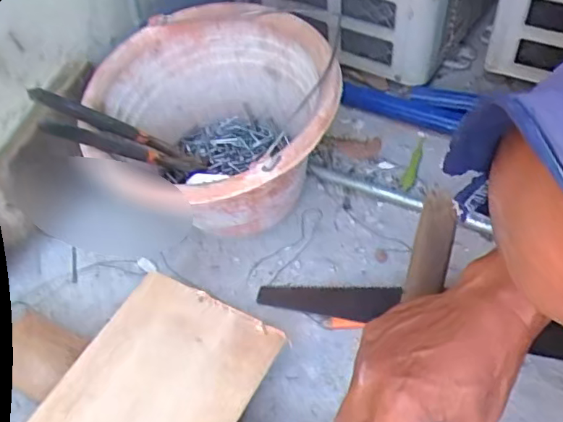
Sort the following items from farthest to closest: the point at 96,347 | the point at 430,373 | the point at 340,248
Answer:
the point at 340,248 > the point at 96,347 > the point at 430,373

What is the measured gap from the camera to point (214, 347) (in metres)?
0.491

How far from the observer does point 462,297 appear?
1.164 feet

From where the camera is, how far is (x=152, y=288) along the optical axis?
53.0 cm

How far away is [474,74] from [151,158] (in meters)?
0.455

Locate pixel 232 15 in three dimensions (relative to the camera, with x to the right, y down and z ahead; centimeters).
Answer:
(-5.2, -21.0, 60.7)

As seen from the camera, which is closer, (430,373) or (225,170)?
(430,373)

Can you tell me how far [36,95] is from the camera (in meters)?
0.501

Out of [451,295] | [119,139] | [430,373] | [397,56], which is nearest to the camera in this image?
[430,373]

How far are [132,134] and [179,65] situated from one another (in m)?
0.118

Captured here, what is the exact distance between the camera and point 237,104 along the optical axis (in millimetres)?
681

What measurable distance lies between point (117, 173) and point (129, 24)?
0.268 m

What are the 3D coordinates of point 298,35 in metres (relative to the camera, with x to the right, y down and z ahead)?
(0.017, -0.179, 0.577)

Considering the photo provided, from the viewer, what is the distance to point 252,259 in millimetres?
616

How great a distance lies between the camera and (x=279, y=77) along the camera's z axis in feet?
2.073

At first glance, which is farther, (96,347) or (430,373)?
(96,347)

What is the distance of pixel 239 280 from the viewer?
60.1 centimetres

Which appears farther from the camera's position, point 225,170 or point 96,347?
point 225,170

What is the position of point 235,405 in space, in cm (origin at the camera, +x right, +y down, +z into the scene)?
(-3.8, 16.0, 46.3)

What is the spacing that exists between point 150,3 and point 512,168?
0.658 metres

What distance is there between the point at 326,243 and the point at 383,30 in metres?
0.286

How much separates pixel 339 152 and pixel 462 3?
23.2 centimetres

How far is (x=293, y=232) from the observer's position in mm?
633
